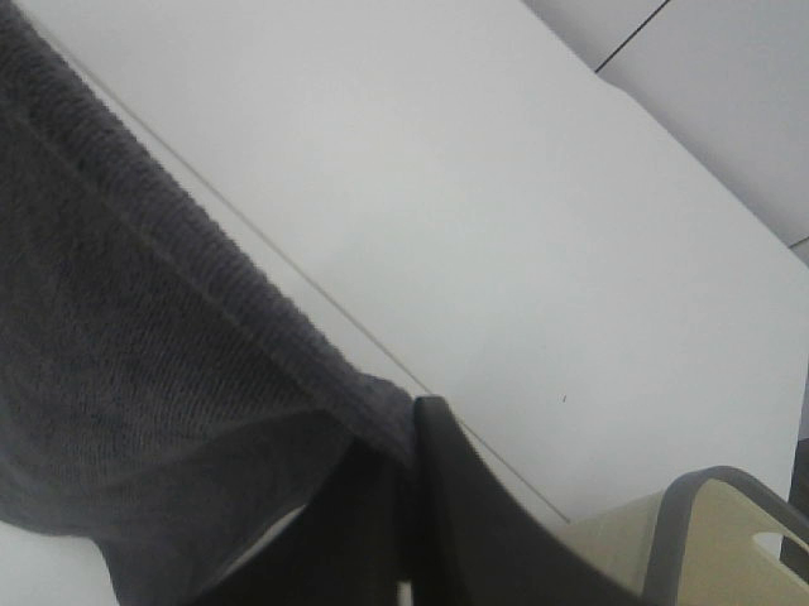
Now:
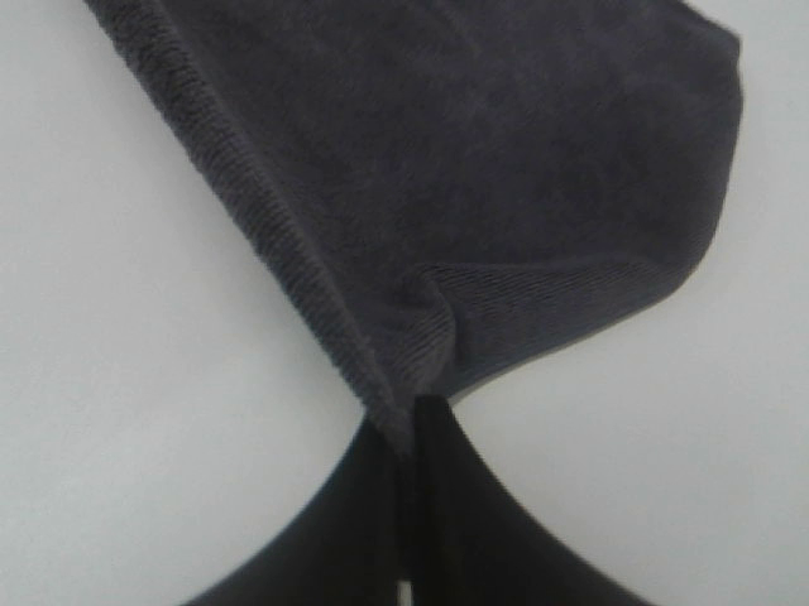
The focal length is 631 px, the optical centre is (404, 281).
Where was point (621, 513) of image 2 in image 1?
out of view
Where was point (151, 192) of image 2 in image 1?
out of view
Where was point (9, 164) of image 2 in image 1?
out of view
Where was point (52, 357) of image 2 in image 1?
out of view
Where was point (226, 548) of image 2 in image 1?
out of view
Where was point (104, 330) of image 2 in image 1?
out of view
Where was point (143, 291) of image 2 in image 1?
out of view
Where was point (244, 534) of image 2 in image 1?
out of view
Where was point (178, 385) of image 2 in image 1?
out of view
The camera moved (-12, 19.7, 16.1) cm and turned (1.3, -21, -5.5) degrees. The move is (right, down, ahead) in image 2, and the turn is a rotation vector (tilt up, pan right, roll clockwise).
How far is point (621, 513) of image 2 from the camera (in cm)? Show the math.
Same point in image 1: out of view, so can't triangulate
Depth ≈ 18.6 cm
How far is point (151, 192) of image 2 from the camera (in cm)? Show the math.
Same point in image 1: out of view, so can't triangulate
Depth ≈ 20.0 cm
